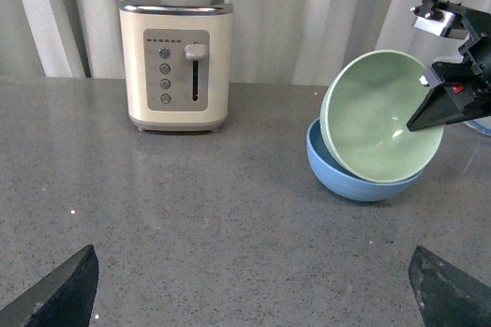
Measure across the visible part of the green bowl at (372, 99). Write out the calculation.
Physical span ≈ 14.3 cm
Edges: (360, 56), (397, 181)
Span in pixels = √((397 − 360)² + (181 − 56)²) = 130 px
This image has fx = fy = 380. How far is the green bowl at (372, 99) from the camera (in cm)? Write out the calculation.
Distance = focal length × physical span / span in pixels = 380 × 14.3 / 130 = 41.8 cm
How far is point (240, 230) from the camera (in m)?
0.387
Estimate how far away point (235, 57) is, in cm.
75.0
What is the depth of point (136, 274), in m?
0.332
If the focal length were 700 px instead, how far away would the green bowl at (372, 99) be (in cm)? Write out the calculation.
Distance = focal length × physical span / span in pixels = 700 × 14.3 / 130 = 77.0 cm
